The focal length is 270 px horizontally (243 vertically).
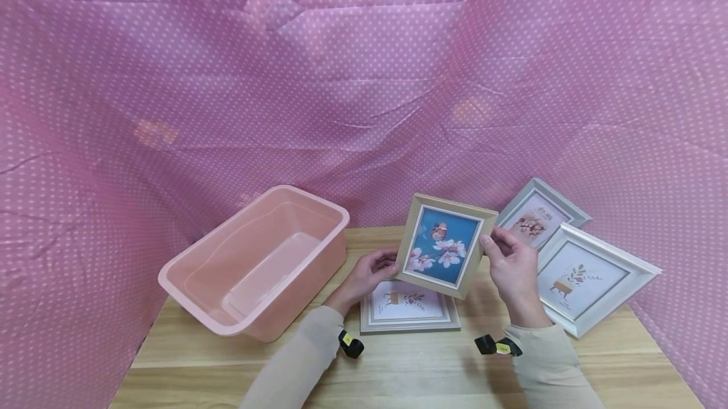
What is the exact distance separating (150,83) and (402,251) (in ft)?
1.748

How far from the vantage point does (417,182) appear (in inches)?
25.68

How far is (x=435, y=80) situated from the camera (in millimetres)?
440

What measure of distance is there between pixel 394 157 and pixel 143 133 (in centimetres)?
48.4

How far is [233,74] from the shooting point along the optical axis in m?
0.452

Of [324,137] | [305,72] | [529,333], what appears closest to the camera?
[529,333]

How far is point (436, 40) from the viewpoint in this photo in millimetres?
394

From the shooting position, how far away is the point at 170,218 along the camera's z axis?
2.238 feet

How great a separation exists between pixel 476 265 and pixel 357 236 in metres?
0.338

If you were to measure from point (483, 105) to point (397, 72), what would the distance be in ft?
0.600

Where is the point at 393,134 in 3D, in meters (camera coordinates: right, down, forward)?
(0.046, -0.147, 0.514)

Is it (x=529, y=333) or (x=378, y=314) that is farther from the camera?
(x=378, y=314)

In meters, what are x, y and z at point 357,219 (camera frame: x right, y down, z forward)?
(-0.030, 0.044, 0.743)

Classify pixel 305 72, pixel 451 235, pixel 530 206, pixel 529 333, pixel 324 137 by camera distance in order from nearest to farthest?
pixel 529 333 → pixel 305 72 → pixel 451 235 → pixel 324 137 → pixel 530 206

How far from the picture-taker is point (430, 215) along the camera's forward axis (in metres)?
0.498

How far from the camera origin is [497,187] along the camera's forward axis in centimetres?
66.0

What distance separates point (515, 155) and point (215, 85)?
23.58 inches

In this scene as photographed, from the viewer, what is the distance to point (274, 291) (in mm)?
461

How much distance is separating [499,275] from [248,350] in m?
0.495

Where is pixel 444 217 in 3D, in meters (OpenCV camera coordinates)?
(0.136, 0.026, 0.489)

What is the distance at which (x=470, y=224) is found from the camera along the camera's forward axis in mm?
477

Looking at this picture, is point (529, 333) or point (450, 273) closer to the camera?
point (529, 333)

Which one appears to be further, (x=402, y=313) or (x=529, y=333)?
(x=402, y=313)
